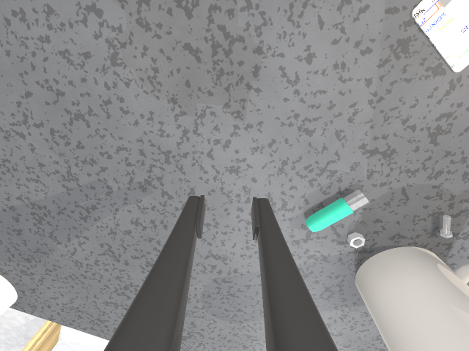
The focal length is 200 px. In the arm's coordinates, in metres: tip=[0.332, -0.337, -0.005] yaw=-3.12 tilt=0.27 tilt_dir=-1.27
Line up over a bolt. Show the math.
Bolt: at (446, 227)
Spot straight below the gripper: (235, 161)
Offset right in the picture ≈ 0.194 m
Offset up in the picture ≈ -0.049 m
Picture right, in the arm's axes = (cos(yaw), sin(yaw)) = (cos(-3.12), sin(-3.12)) = (-1.000, -0.022)
Picture up, in the arm's axes = (-sin(yaw), cos(yaw)) = (0.022, -1.000)
Move = offset right × picture right + offset up × picture up = 0.194 × (-1.000, -0.022) + (-0.049) × (0.022, -1.000) = (-0.195, 0.045) m
Target = tip + move = (0.332, -0.337) + (-0.195, 0.045) = (0.137, -0.292) m
Length of the move = √((-0.195)² + 0.045²) = 0.200 m
Lined up before the move (within 0.02 m)? 0.200 ≥ 0.02, so no
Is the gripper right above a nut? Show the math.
Nut: at (357, 242)
Spot straight below the gripper: (235, 161)
Offset right in the picture ≈ 0.124 m
Offset up in the picture ≈ -0.078 m
Picture right, in the arm's axes = (cos(yaw), sin(yaw)) = (cos(-3.12), sin(-3.12)) = (-1.000, -0.022)
Picture up, in the arm's axes = (-sin(yaw), cos(yaw)) = (0.022, -1.000)
Move = offset right × picture right + offset up × picture up = 0.124 × (-1.000, -0.022) + (-0.078) × (0.022, -1.000) = (-0.126, 0.075) m
Target = tip + move = (0.332, -0.337) + (-0.126, 0.075) = (0.206, -0.262) m
Length of the move = √((-0.126)² + 0.075²) = 0.147 m
Lined up (within 0.02 m)? 0.147 ≥ 0.02, so no
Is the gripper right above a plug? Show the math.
Plug: at (335, 211)
Spot straight below the gripper: (235, 161)
Offset right in the picture ≈ 0.090 m
Offset up in the picture ≈ -0.037 m
Picture right, in the arm's axes = (cos(yaw), sin(yaw)) = (cos(-3.12), sin(-3.12)) = (-1.000, -0.022)
Picture up, in the arm's axes = (-sin(yaw), cos(yaw)) = (0.022, -1.000)
Move = offset right × picture right + offset up × picture up = 0.090 × (-1.000, -0.022) + (-0.037) × (0.022, -1.000) = (-0.091, 0.035) m
Target = tip + move = (0.332, -0.337) + (-0.091, 0.035) = (0.241, -0.302) m
Length of the move = √((-0.091)² + 0.035²) = 0.097 m
Lined up (within 0.02 m)? 0.097 ≥ 0.02, so no
